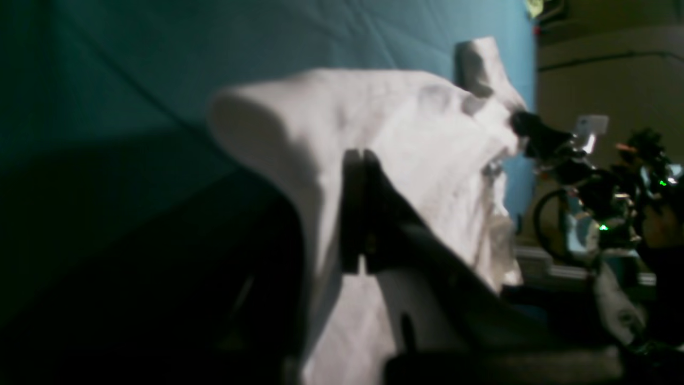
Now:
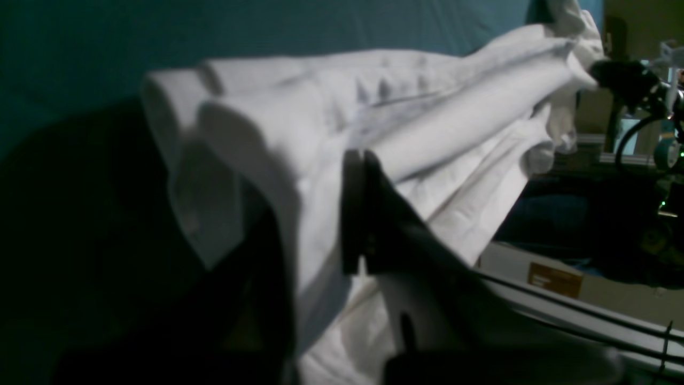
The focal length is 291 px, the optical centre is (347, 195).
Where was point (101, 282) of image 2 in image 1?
out of view
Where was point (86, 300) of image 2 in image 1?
out of view
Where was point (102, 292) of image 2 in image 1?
out of view
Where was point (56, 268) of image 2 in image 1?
out of view
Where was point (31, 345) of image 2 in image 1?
out of view
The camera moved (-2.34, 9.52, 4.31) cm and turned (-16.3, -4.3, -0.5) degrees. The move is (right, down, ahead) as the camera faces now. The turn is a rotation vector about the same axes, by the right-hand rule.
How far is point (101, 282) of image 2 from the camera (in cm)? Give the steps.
In image 1: out of view, so can't triangulate
Depth by eye: about 8.5 cm
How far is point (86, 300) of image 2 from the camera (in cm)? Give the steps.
In image 1: out of view, so can't triangulate
Depth by eye: about 8.3 cm
